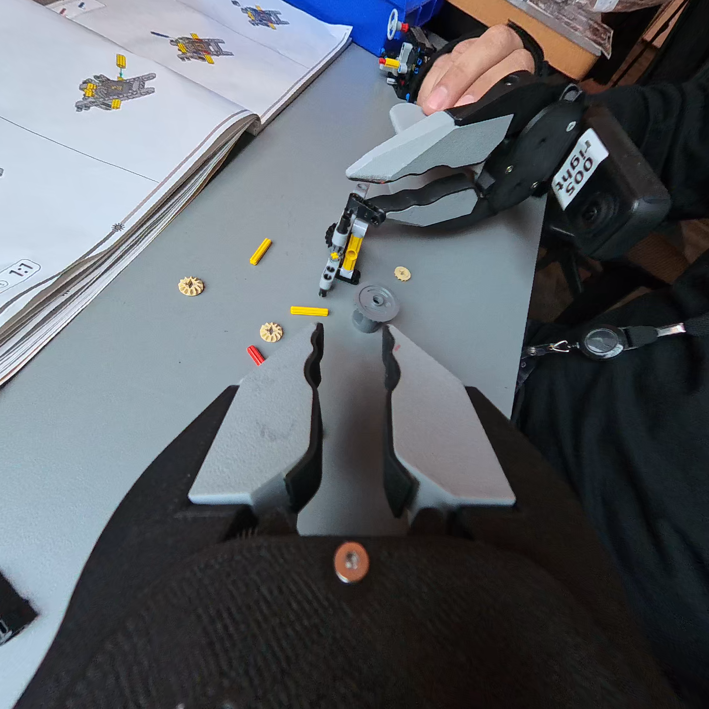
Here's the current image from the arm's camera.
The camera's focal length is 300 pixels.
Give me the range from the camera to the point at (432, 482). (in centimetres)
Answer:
I'd estimate 6.6 cm.
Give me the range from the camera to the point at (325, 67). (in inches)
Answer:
Estimated at 13.2 in.
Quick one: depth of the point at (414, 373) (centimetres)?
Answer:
Looks like 9.9 cm.
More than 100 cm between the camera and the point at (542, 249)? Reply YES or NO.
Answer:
YES
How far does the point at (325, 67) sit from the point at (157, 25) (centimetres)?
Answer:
I get 16.3 cm.
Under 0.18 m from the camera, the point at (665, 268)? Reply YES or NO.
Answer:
NO
